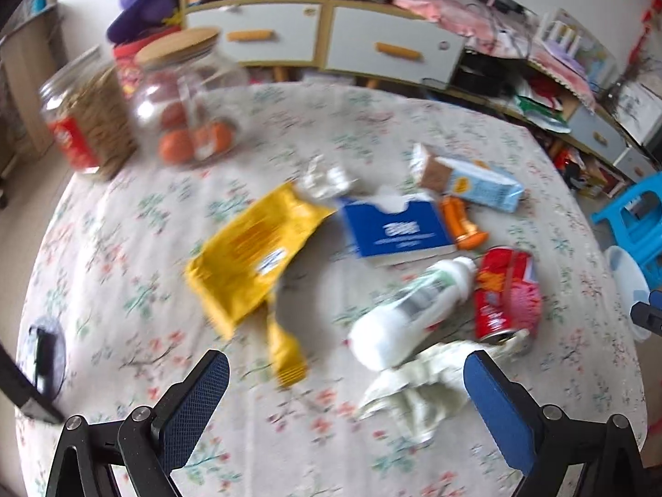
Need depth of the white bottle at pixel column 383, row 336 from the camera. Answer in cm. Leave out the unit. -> 15.9
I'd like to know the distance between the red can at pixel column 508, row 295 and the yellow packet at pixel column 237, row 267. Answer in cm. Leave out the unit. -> 21.0
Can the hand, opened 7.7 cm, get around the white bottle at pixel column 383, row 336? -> Yes.
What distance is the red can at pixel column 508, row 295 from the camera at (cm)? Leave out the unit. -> 20.1
